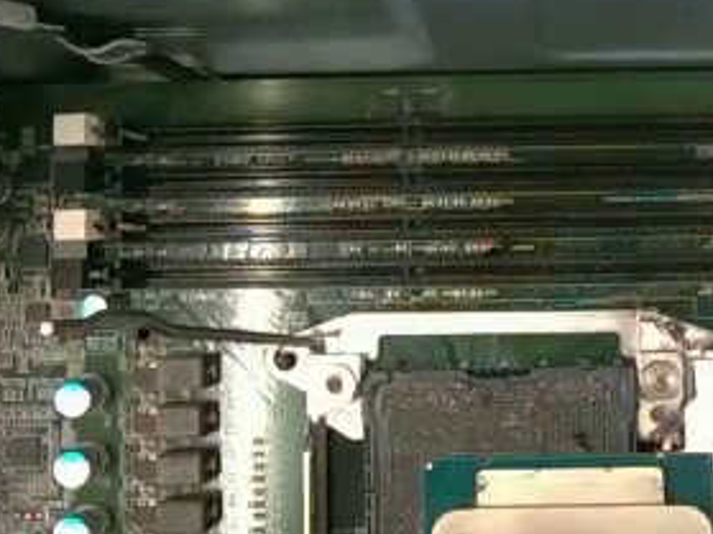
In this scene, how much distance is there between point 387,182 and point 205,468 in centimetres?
7.4

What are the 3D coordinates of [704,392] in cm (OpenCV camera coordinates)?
(7.5, 2.7, 21.2)

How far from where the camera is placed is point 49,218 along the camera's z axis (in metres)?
0.239

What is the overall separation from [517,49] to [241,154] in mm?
66

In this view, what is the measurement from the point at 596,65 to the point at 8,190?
0.135m

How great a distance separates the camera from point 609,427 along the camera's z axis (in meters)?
0.213

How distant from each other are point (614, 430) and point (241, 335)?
84 mm

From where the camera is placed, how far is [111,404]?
0.775 ft

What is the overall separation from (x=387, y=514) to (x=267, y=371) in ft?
0.134

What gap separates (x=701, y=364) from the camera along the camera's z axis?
212 mm

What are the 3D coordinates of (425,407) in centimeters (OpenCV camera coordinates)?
(1.5, 3.0, 22.1)

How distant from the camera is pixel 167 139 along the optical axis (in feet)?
0.765

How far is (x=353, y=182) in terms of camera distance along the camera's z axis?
227mm

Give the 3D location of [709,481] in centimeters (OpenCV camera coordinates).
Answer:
(5.6, 3.4, 15.6)

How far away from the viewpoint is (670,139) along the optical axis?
0.701 feet

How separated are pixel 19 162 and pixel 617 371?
142 millimetres

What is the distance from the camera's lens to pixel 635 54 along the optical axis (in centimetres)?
21.1

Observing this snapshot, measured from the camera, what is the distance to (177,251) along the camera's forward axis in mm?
233
